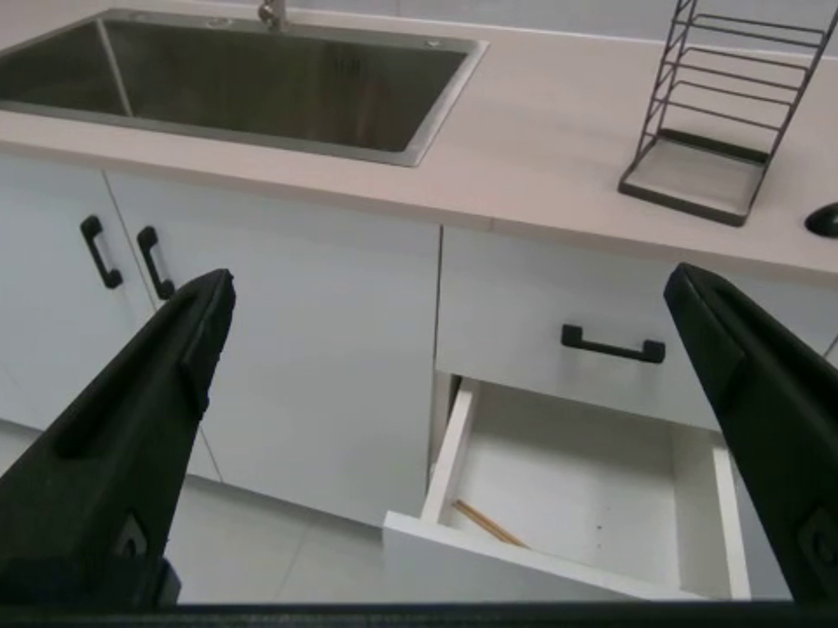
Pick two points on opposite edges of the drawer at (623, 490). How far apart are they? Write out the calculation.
Real size ≈ 33.9 cm
Endpoints: (428, 490), (734, 490)
Apparent size = 734 − 428 = 306 px
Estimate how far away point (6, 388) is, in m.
1.02
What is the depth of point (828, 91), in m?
0.79
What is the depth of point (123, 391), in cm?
9.2
